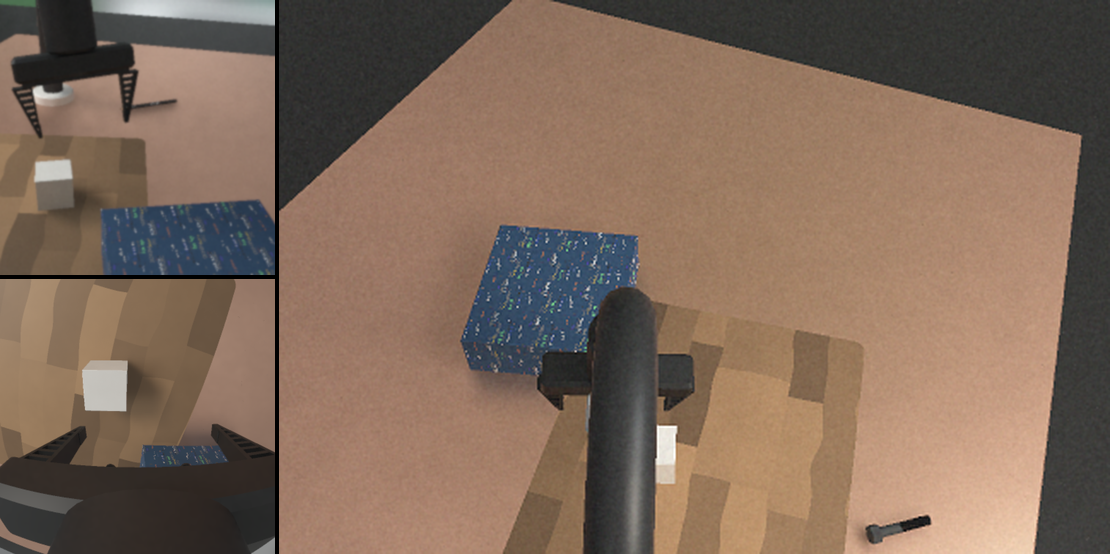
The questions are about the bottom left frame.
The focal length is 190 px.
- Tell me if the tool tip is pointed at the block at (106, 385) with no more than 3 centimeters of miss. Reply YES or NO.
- NO
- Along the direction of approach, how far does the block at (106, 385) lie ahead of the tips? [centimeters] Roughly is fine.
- Around 6 centimeters to go.
